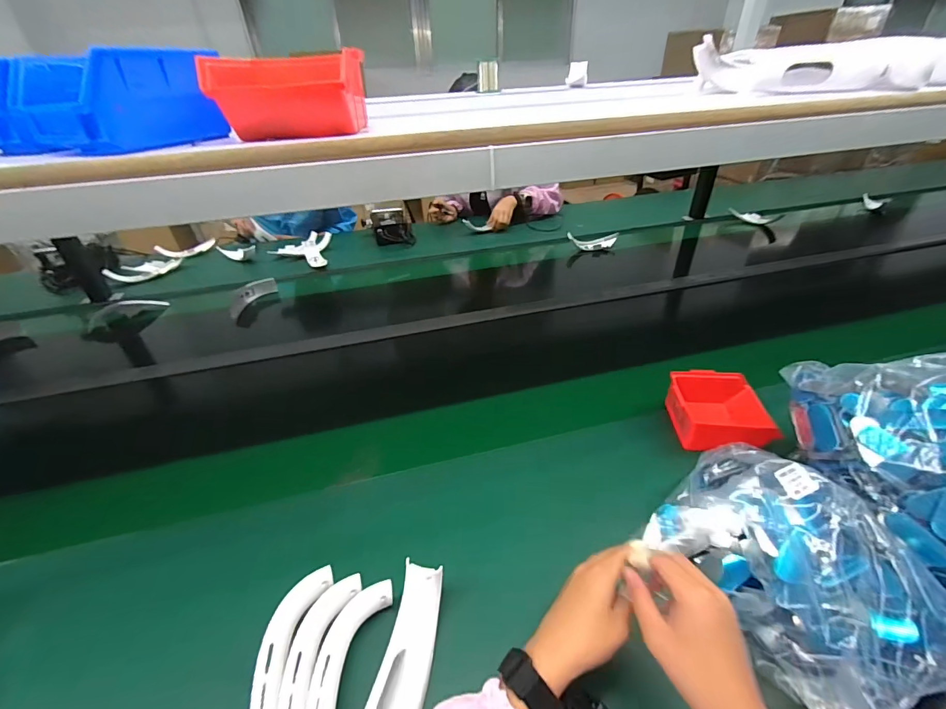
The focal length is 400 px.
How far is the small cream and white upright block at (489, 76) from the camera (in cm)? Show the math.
Edges: (487, 60), (488, 92)
Physical size ~ 7.8 cm
Size in pixels = sqrt((488 - 487)**2 + (92 - 60)**2) = 32 px
Distance from the camera = focal length * physical size / size in pixels = 400 * 7.8 / 32 = 97.5 cm
